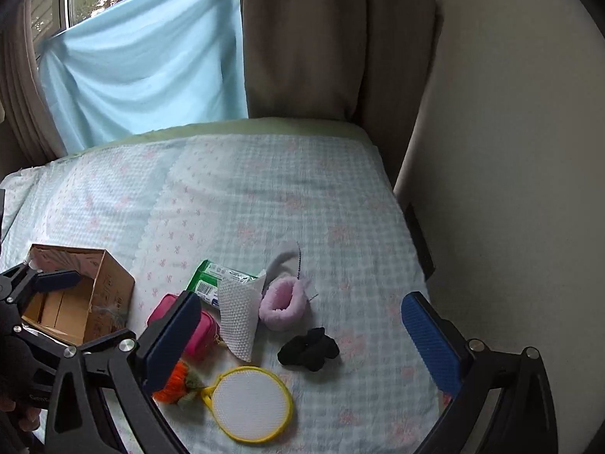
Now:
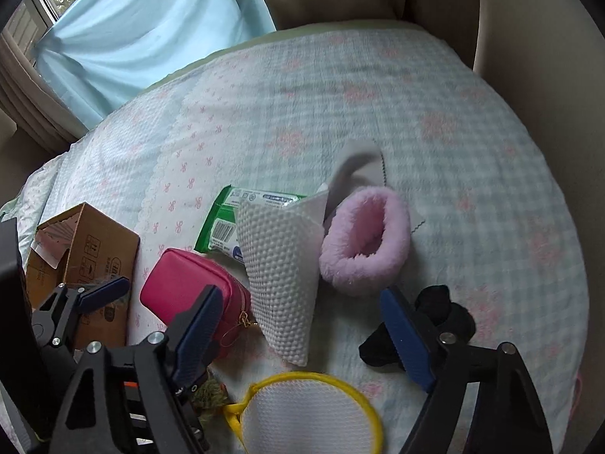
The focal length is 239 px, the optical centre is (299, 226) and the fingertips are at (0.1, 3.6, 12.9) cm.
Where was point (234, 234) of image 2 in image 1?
[212, 291]
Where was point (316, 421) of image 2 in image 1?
[256, 393]
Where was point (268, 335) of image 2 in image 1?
[231, 346]
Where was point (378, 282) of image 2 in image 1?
[286, 323]
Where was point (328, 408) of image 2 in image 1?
[262, 385]
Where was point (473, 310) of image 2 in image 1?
[344, 342]
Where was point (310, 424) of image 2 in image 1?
[253, 395]
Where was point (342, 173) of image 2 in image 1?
[275, 263]
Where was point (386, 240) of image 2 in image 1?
[291, 304]
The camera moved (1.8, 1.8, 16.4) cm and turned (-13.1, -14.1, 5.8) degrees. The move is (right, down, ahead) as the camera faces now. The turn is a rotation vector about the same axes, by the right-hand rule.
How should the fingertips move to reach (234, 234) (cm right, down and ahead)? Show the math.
Match in image 1: (212, 291)
Lens distortion: too large to triangulate
Depth by eye ≈ 19.3 cm
Right of the camera ≈ -5.4 cm
Down from the camera ≈ 0.7 cm
From the fingertips = (right, down, depth) - fingertips = (-5.4, 0.7, 19.3) - (0.1, 3.6, 12.9) = (-5.5, -2.9, 6.4) cm
Would the fingertips close on that exact spot? no
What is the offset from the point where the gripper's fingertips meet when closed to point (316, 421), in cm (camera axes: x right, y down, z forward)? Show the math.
Match in image 1: (256, 393)
Lens distortion: significant, but it mostly cancels in the depth
Without the rotation = (256, 393) rotated by (13.1, 14.1, -5.8) degrees = (329, 321)
Parallax in y = 321 - 421 = -100 px
Pixels from centre = 321 - 226 = 95 px
Depth = (focal length · move down - pixels from centre · move ahead) / parallax = (239 · 1.8 - 95 · 16.4) / (-100) = (430.2 - 1558) / (-100) = -1127.8 / (-100) = 11.3 cm
Right of the camera ≈ 1.1 cm
Down from the camera ≈ 12.3 cm
From the fingertips = (right, down, depth) - fingertips = (1.1, 12.3, 11.3) - (0.1, 3.6, 12.9) = (1.0, 8.7, -1.6) cm
Would the fingertips close on that exact spot? no
